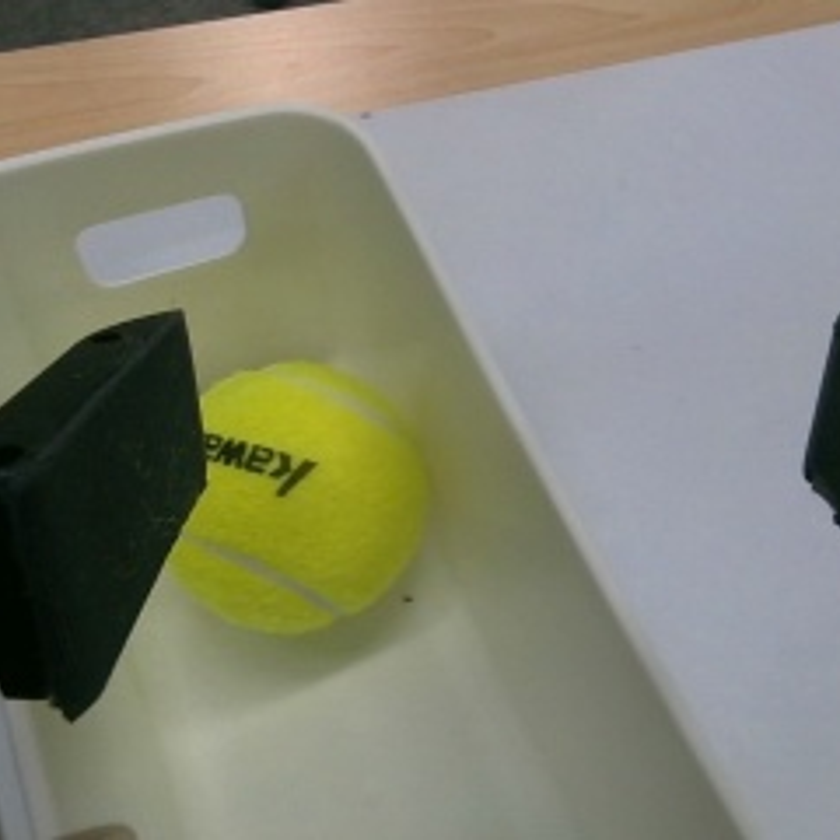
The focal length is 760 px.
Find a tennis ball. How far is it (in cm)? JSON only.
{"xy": [302, 533], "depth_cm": 17.3}
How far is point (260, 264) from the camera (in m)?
0.21
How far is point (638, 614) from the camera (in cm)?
22.8
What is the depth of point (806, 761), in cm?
21.2
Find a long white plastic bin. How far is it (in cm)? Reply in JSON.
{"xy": [467, 722], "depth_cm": 20.8}
